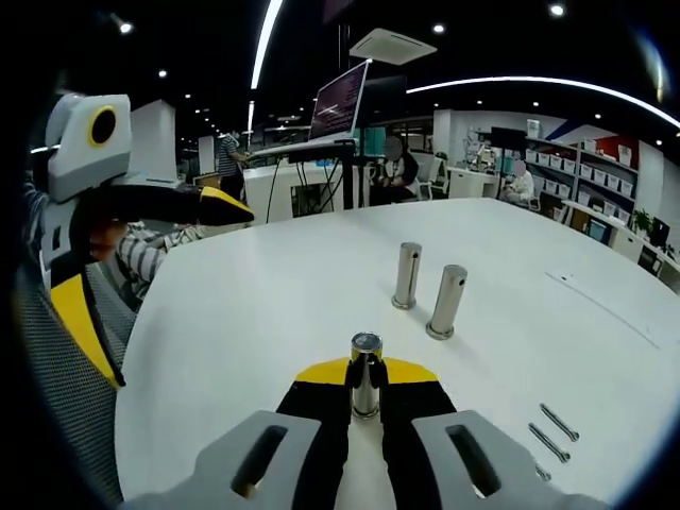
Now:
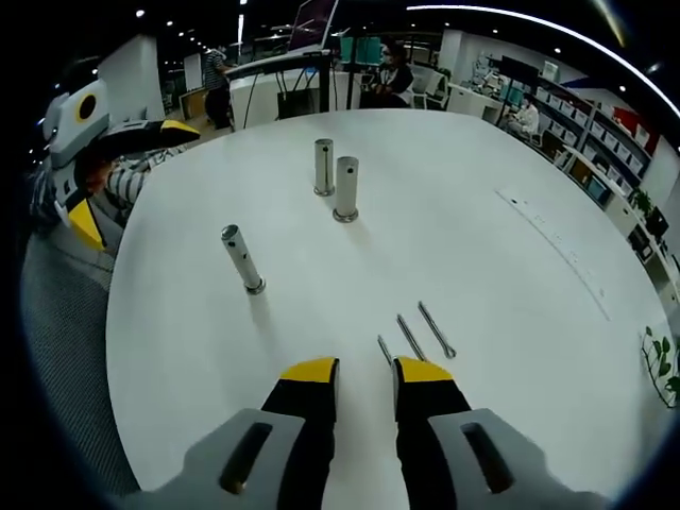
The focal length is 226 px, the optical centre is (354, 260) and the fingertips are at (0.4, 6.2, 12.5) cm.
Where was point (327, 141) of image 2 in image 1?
[415, 246]
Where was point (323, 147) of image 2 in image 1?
[413, 252]
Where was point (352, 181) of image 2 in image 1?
[459, 293]
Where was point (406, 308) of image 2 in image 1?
[532, 414]
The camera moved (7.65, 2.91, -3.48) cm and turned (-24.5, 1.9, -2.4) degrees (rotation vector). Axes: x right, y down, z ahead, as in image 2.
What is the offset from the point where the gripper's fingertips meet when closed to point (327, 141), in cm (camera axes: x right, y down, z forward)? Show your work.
Match in image 1: (415, 246)
Lens distortion: small
With the camera's turn undone = (415, 246) rotated by (24.5, -1.9, 2.4) degrees = (417, 143)
Shift in x = 417 − 327 = 90 px
Pixels from centre = 417 − 354 = 63 px
Depth = (focal length × move right − pixels from centre × move ahead) / shift = (226 × 7.65 − 63 × (-3.48)) / 90 = (1728.9 − (-219.24)) / 90 = 1948.14 / 90 = 21.6 cm
Right of the camera ≈ -2.8 cm
Down from the camera ≈ -12.6 cm
From the fingertips = (right, down, depth) − fingertips = (-2.8, -12.6, 21.6) − (0.4, 6.2, 12.5) = (-3.2, -18.8, 9.1) cm
Between the fingers? no
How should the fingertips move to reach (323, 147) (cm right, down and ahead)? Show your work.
Match in image 1: (413, 252)
Lens distortion: small
With the camera's turn undone = (413, 252) rotated by (24.5, -1.9, 2.4) degrees = (414, 151)
Shift in x = 414 − 323 = 91 px
Pixels from centre = 414 − 354 = 60 px
Depth = (focal length × move right − pixels from centre × move ahead) / shift = (226 × 7.65 − 60 × (-3.48)) / 91 = (1728.9 − (-208.8)) / 91 = 1937.7 / 91 = 21.3 cm
Right of the camera ≈ -3.2 cm
Down from the camera ≈ -11.8 cm
From the fingertips = (right, down, depth) − fingertips = (-3.2, -11.8, 21.3) − (0.4, 6.2, 12.5) = (-3.6, -18.0, 8.8) cm
Between the fingers? no
